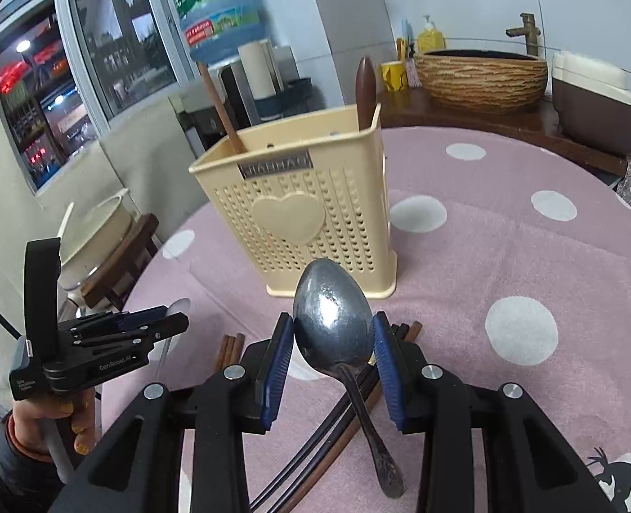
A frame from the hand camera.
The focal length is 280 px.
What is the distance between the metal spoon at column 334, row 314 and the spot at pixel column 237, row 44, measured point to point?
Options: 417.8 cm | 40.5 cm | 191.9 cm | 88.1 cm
88.1 cm
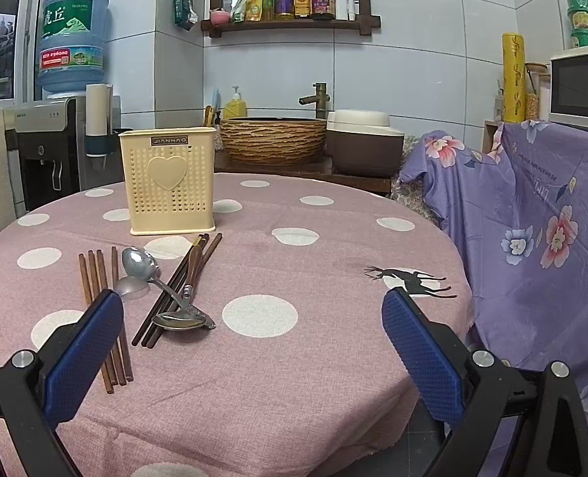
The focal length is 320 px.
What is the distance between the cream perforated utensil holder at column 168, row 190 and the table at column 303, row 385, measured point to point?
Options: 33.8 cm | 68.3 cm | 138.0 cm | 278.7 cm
33.8 cm
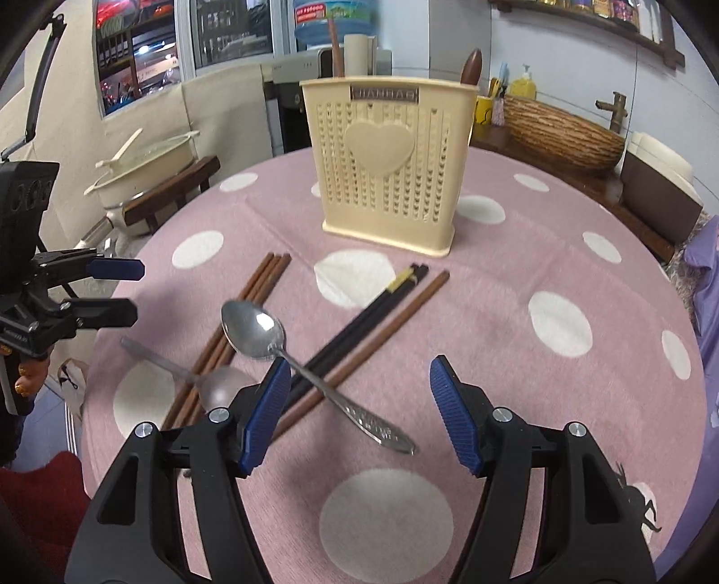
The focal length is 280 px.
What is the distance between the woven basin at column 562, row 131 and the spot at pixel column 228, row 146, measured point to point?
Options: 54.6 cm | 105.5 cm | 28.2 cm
105.5 cm
